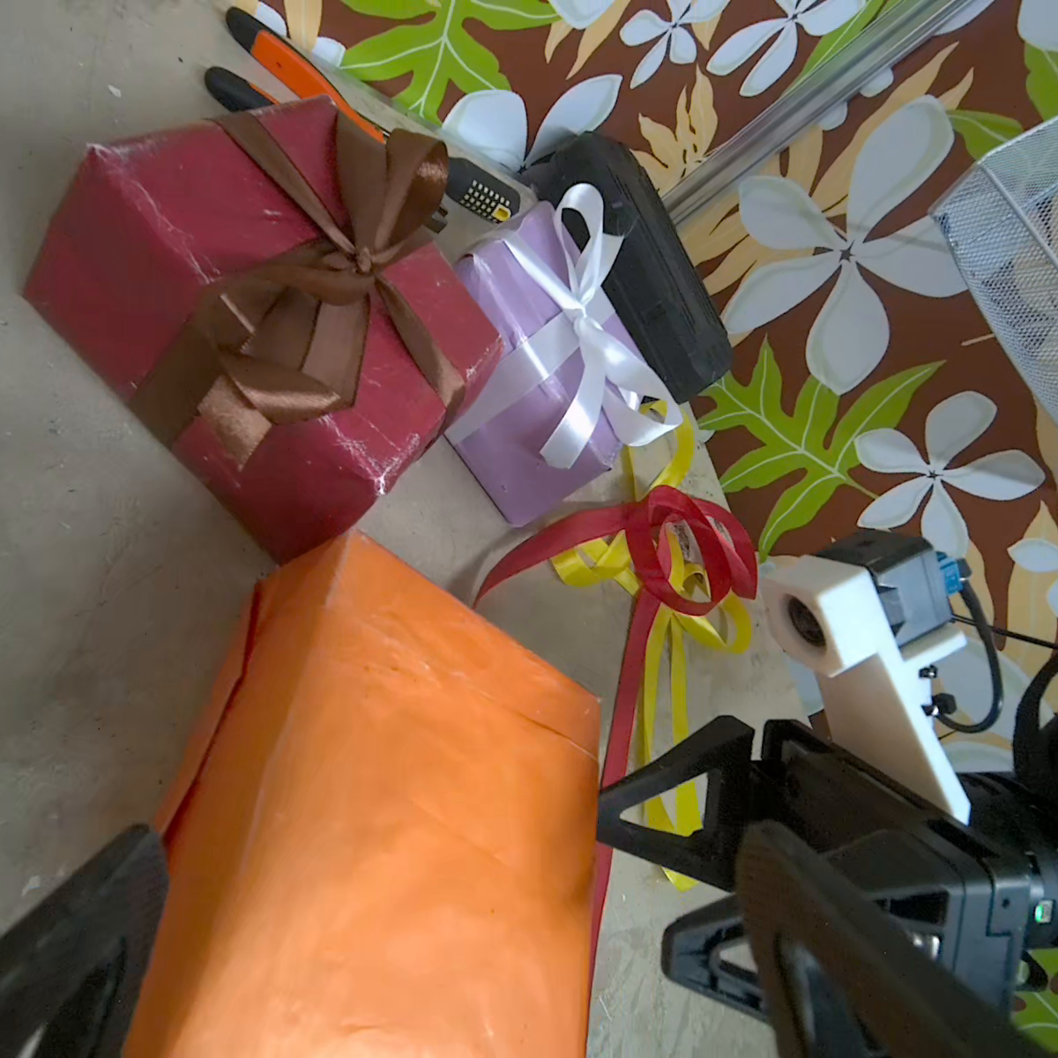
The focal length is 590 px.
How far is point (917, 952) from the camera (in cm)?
6.8
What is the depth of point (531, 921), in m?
0.183
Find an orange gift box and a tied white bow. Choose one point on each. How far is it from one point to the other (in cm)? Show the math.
Orange gift box: at (374, 824), depth ≈ 16.0 cm
Tied white bow: at (574, 332), depth ≈ 33.0 cm
Difference in the image plane ≈ 19.6 cm
Depth difference = 33.0 - 16.0 = 17.0 cm
Straight-line distance = sqrt(difference in the image plane^2 + depth difference^2) = sqrt(19.6^2 + 17.0^2) = 25.9 cm
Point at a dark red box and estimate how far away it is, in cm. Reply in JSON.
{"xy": [175, 214], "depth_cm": 18.3}
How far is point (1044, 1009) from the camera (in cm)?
54.4
